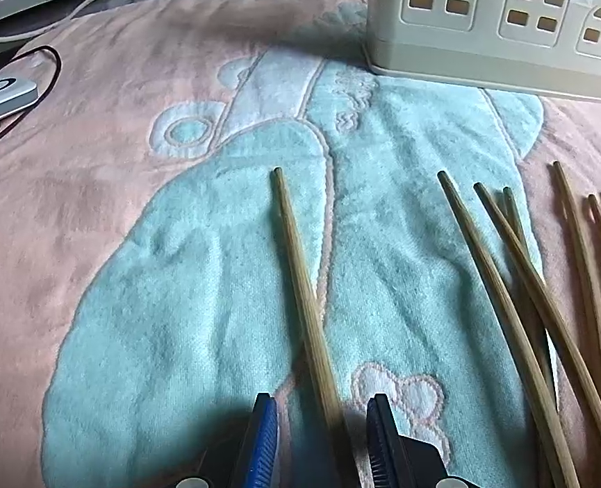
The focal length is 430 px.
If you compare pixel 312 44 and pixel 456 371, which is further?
pixel 312 44

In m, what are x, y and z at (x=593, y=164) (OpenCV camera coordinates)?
(0.166, -0.051, 0.203)

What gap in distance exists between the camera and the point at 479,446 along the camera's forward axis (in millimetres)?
114

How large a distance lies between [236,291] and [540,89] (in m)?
0.248

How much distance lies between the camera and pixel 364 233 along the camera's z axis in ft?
0.557

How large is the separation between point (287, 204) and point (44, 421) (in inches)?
5.00

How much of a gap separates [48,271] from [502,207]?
203mm

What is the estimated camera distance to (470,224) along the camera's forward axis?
16.4cm

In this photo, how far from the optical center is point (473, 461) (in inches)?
4.37

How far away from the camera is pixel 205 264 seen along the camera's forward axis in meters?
0.162

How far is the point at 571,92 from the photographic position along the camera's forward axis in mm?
252

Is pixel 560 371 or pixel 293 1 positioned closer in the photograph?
pixel 560 371

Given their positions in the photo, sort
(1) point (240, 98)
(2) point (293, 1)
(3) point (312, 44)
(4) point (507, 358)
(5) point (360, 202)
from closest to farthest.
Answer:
(4) point (507, 358) → (5) point (360, 202) → (1) point (240, 98) → (3) point (312, 44) → (2) point (293, 1)

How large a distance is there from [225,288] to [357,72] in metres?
0.178

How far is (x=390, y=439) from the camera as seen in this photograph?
0.301 feet

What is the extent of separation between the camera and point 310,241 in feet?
0.551

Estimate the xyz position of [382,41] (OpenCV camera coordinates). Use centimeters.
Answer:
(4.9, -12.9, 24.7)

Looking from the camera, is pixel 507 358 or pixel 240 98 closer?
pixel 507 358

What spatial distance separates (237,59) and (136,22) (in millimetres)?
170

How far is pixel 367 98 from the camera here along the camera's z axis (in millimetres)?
239

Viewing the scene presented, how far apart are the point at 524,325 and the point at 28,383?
184 mm

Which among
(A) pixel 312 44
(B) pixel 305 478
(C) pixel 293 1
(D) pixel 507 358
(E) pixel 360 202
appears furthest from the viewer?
(C) pixel 293 1

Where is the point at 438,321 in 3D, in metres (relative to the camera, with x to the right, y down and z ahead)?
(0.048, 0.027, 0.143)
